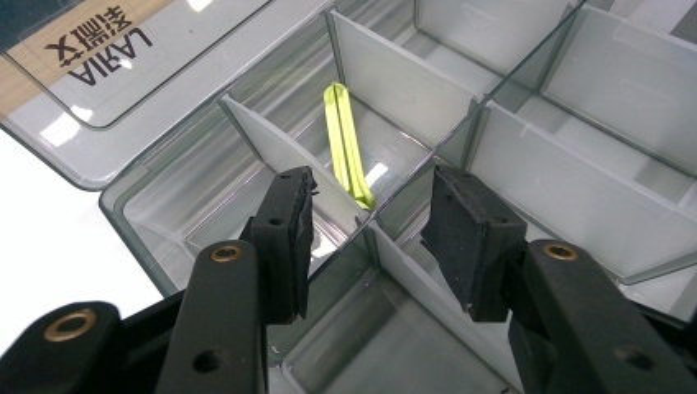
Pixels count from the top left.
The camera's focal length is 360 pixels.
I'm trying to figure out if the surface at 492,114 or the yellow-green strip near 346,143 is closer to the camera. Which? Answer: the surface at 492,114
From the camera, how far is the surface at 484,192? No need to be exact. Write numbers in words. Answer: eight centimetres
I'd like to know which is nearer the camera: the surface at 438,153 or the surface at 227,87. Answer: the surface at 438,153
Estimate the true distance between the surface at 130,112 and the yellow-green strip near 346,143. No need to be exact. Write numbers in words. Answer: twelve centimetres
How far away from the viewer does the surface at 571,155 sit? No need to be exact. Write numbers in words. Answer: nine centimetres
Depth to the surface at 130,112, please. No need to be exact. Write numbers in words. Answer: eighteen centimetres
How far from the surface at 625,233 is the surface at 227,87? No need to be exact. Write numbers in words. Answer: twelve centimetres
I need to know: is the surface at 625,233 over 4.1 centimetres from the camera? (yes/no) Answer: yes
